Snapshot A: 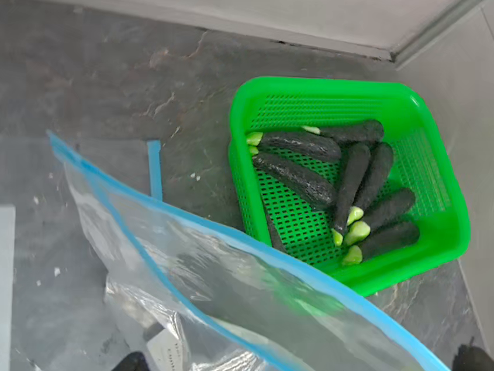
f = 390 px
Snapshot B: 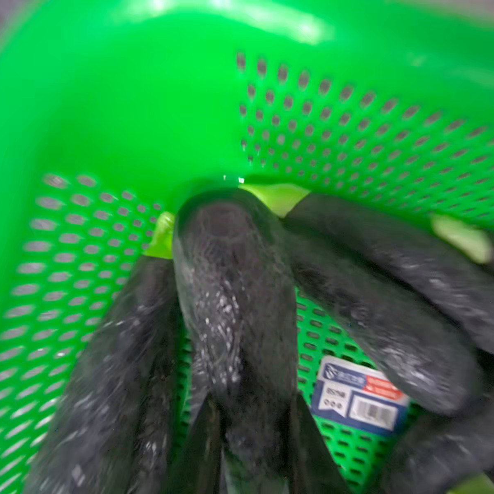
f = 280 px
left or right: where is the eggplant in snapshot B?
right
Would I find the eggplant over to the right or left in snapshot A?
right
